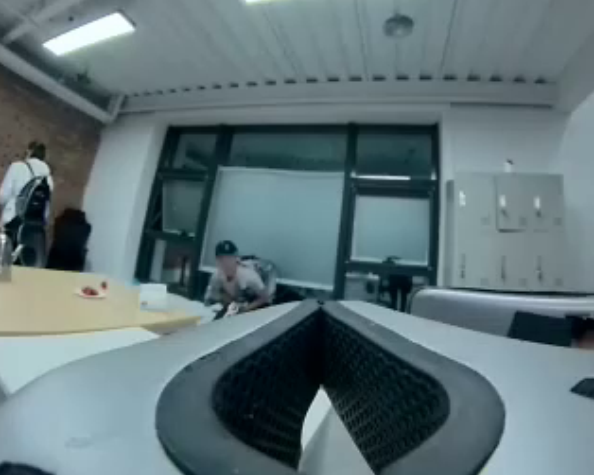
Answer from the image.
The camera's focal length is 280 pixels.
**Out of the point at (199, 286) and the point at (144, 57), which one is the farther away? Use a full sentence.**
Ranking the point at (199, 286) and the point at (144, 57) by depth, the farther comes out as the point at (199, 286).

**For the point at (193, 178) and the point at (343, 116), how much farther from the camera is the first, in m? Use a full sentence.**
Behind the point at (343, 116), at a greater camera distance, sits the point at (193, 178), by 0.63 m.

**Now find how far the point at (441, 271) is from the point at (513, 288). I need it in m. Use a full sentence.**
In the real scene, the point at (513, 288) and the point at (441, 271) are separated by 0.72 m, point to point.

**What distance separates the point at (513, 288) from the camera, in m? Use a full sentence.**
The point at (513, 288) appears at a camera distance of 1.76 m.

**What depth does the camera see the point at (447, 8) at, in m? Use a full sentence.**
The camera depth at the point at (447, 8) is 1.40 m.

